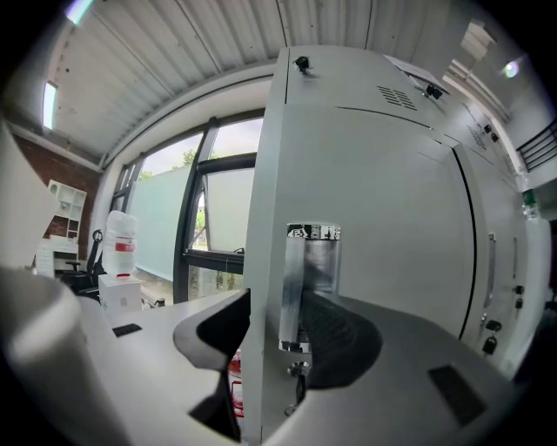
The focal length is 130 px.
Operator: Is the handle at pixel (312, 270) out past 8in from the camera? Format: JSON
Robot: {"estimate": false}
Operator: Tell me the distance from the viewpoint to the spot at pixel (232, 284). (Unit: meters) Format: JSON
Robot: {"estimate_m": 1.034}
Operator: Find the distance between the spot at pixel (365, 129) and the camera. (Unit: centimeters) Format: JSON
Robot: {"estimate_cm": 12.8}
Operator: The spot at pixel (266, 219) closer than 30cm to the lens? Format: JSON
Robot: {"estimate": true}
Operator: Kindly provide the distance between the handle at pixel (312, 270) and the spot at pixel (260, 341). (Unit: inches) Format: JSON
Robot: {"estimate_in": 3.6}
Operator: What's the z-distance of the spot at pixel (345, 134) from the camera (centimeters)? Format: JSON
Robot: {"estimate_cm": 12.3}
